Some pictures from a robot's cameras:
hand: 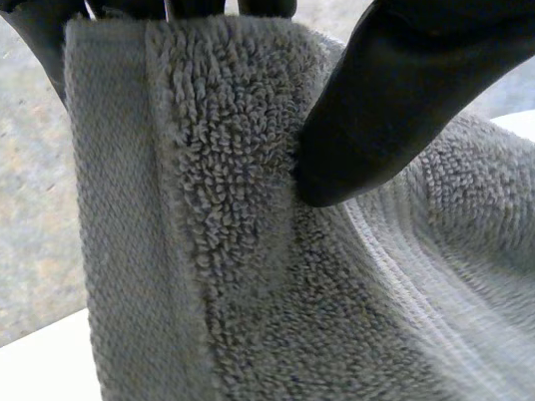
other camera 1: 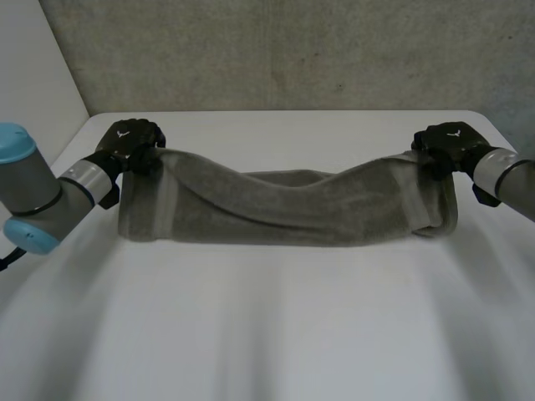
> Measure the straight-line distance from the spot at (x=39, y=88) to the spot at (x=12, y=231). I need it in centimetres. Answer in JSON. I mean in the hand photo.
{"answer_cm": 18.0}
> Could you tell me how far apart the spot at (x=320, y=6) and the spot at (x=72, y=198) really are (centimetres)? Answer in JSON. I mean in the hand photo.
{"answer_cm": 52.4}
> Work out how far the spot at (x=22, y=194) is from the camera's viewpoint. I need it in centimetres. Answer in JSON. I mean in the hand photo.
{"answer_cm": 47.1}
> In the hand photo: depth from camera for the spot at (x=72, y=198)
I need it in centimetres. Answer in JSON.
{"answer_cm": 50.2}
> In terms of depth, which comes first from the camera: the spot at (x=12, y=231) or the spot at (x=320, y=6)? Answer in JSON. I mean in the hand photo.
{"answer": "spot at (x=12, y=231)"}
